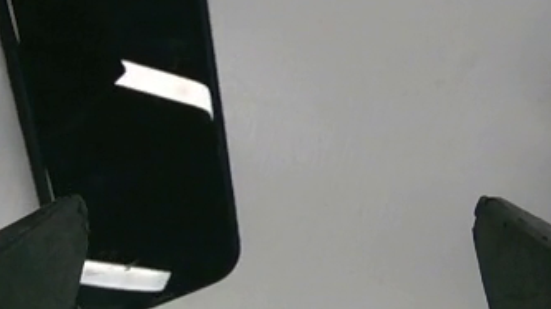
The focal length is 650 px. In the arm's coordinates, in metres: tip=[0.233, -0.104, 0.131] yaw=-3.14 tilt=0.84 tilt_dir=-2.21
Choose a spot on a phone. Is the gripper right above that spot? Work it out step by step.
Phone: at (96, 0)
Spot straight below the gripper: (109, 117)
Offset right in the picture ≈ -0.002 m
Offset up in the picture ≈ 0.044 m
Picture right, in the arm's axes = (cos(yaw), sin(yaw)) = (cos(-3.14), sin(-3.14)) = (-1.000, -0.002)
Picture up, in the arm's axes = (-sin(yaw), cos(yaw)) = (0.002, -1.000)
Move = offset right × picture right + offset up × picture up = -0.002 × (-1.000, -0.002) + 0.044 × (0.002, -1.000) = (0.002, -0.044) m
New position = tip + move = (0.233, -0.104) + (0.002, -0.044) = (0.235, -0.148) m
Distance to move = √(0.002² + (-0.044)²) = 0.044 m
Lined up (within 0.02 m)? 0.044 ≥ 0.02, so no
